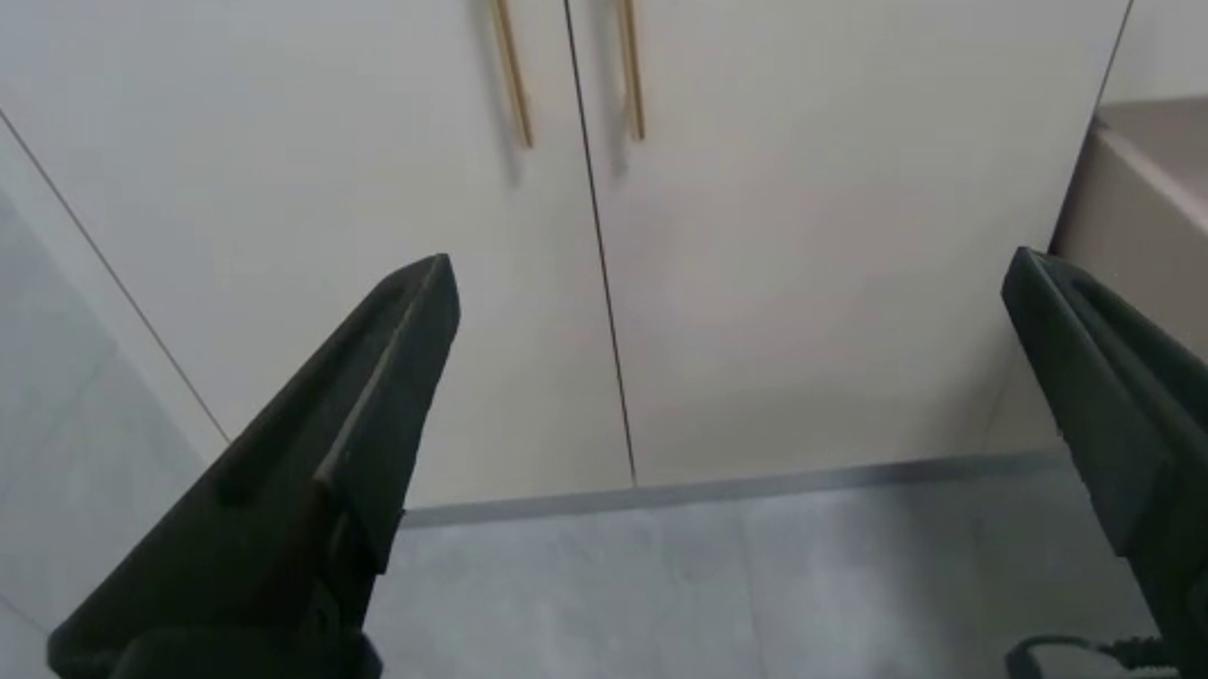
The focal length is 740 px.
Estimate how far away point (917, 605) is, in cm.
83.2
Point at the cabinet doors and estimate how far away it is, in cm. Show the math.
Position in the image: (571, 164)
Opposite edges: (71, 214), (587, 163)
Apparent size = √((587 - 71)² + (214 - 163)²) = 519 px
True size ≈ 39.1 cm
Distance = focal length × true size / apparent size = 740 × 39.1 / 519 = 55.7 cm
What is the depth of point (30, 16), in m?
0.47
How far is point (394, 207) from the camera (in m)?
0.58
